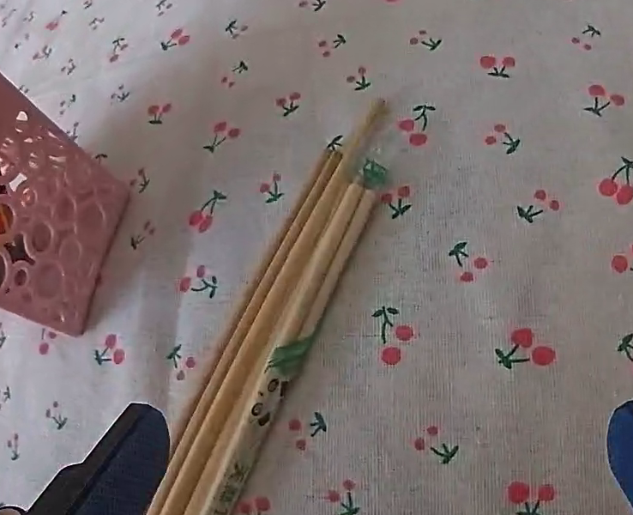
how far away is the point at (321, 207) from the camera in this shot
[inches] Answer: Around 7.1in
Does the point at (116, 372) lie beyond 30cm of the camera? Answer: No
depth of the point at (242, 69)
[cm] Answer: Around 22.4cm
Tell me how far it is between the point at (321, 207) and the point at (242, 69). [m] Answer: Around 0.087m
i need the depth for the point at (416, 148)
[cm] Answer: Around 18.2cm
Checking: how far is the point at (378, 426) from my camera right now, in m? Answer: Around 0.152m
